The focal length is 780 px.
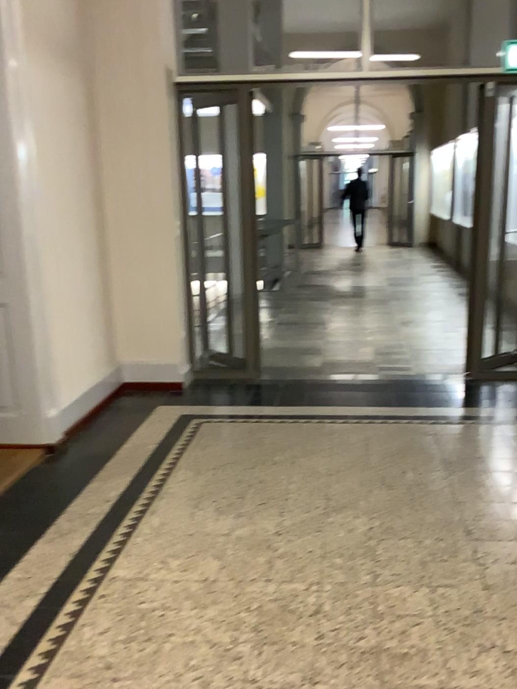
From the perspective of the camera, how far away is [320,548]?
3.15m

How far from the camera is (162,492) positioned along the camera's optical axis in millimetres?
3790

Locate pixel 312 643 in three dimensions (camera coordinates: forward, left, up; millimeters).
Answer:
(2478, -175, -973)

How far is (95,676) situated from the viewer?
235 centimetres

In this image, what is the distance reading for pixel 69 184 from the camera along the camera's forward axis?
5.05 m

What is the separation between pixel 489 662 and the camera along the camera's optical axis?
2.34m

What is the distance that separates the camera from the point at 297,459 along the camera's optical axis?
4184 mm

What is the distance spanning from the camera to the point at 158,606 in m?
2.74

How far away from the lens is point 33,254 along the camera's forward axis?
4260 mm

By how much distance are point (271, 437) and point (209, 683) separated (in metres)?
2.34

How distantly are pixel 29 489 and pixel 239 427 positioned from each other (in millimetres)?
1388

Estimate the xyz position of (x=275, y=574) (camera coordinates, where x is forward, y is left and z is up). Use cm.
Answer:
(294, -7, -88)

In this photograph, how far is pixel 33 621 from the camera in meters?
2.66

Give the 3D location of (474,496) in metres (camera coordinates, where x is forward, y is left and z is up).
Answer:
(3.63, -1.03, -0.72)
